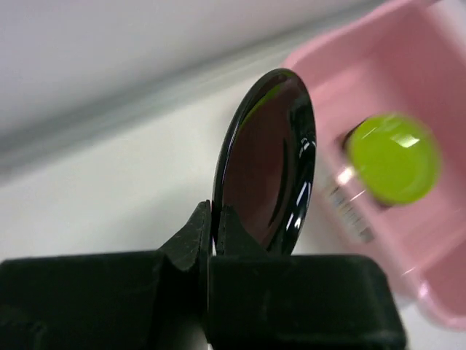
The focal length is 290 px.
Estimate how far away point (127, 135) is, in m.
0.478
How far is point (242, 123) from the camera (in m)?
0.157
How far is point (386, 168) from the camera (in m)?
0.458
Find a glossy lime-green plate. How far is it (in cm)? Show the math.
Position in the image: (394, 154)
Opposite edges: (373, 116), (420, 199)
Apparent size = sqrt((420 - 373)^2 + (199 - 116)^2) = 95 px
True size ≈ 15.1 cm
Distance = focal length * true size / apparent size = 290 * 15.1 / 95 = 46.1 cm
